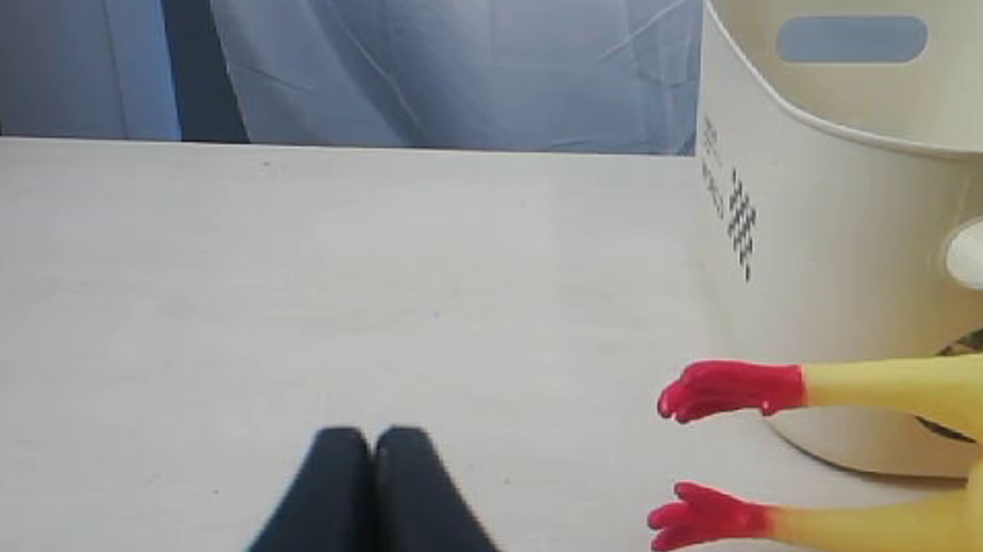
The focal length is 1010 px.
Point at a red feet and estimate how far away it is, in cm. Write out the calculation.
Location: (703, 515)
Endpoints: (647, 521), (755, 504)
Size in the image = √((755 − 647)² + (521 − 504)²) = 109 px
Actual size ≈ 3.8 cm
Depth = focal length × actual size ÷ size in the image = 1010 × 3.8 ÷ 109 = 35.2 cm
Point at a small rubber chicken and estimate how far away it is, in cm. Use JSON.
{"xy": [965, 536], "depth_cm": 32.9}
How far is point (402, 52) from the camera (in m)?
0.896
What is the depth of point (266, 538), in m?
0.090
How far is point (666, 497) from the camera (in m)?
0.394
